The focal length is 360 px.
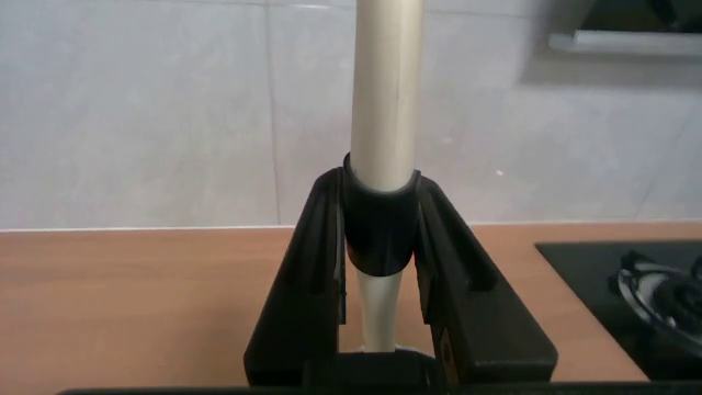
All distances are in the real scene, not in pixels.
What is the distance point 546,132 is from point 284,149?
1.560 ft

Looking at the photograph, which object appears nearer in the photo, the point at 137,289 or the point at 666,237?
the point at 137,289

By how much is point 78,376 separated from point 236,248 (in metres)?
0.287

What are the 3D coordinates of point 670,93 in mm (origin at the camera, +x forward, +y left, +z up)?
(633, -569, 190)

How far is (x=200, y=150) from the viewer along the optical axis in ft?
2.054

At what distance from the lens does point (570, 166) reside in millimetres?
689

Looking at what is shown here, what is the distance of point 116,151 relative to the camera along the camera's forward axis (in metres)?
0.610

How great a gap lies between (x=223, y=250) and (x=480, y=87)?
0.531m

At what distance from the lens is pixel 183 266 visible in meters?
0.597

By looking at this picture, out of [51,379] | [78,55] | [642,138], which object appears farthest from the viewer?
[642,138]

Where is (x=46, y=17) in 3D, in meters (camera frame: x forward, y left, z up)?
(0.504, 0.436, 0.261)

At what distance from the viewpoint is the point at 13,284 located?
0.524m

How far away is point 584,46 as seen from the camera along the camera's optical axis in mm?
488

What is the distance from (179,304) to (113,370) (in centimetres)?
11.6

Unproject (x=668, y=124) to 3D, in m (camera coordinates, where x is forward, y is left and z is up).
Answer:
(0.658, -0.588, 0.140)

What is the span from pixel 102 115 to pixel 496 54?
65.0 centimetres

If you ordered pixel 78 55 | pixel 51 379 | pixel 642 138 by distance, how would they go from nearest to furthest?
pixel 51 379 < pixel 78 55 < pixel 642 138

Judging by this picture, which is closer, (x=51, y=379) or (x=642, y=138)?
(x=51, y=379)

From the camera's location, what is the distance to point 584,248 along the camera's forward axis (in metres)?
0.657

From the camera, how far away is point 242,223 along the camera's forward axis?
706 mm

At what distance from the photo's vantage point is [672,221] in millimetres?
776

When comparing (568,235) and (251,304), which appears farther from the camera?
(568,235)

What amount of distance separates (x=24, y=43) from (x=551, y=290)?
0.885 metres
